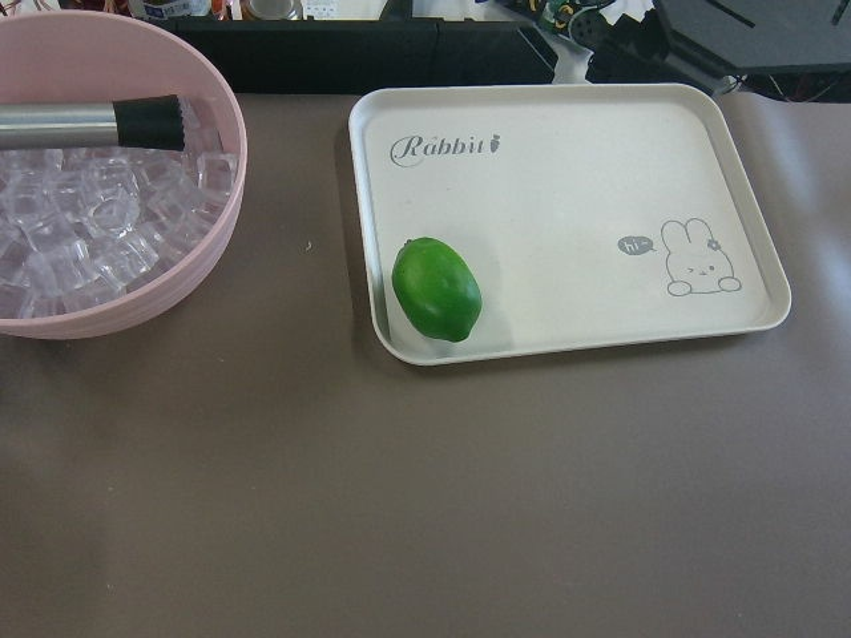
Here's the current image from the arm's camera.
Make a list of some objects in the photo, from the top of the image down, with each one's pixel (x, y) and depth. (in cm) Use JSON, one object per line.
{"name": "pink bucket", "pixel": [55, 56], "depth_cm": 36.7}
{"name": "silver and black muddler", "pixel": [154, 122], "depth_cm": 35.1}
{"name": "clear ice cube", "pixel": [37, 161], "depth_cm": 35.2}
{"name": "clear ice cube", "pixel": [216, 170], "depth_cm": 36.5}
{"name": "clear ice cube", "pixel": [160, 172], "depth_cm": 36.5}
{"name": "clear ice cube", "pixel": [104, 178], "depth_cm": 35.5}
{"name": "clear ice cube", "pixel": [63, 189], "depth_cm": 34.7}
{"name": "clear ice cube", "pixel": [27, 205], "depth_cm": 34.0}
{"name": "clear ice cube", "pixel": [172, 205], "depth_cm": 35.5}
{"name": "clear ice cube", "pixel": [116, 214], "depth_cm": 34.5}
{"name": "white rectangular tray", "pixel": [583, 215], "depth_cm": 46.5}
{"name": "clear ice cube", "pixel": [52, 233], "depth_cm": 33.4}
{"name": "clear ice cube", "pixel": [15, 251], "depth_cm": 33.0}
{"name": "clear ice cube", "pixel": [121, 261], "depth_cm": 32.8}
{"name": "clear ice cube", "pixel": [63, 270], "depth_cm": 32.2}
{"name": "green lime", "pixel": [434, 286], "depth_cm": 37.6}
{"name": "clear ice cube", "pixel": [99, 291], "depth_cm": 31.9}
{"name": "clear ice cube", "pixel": [15, 299], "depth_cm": 31.9}
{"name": "clear ice cube", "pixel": [37, 306], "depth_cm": 31.8}

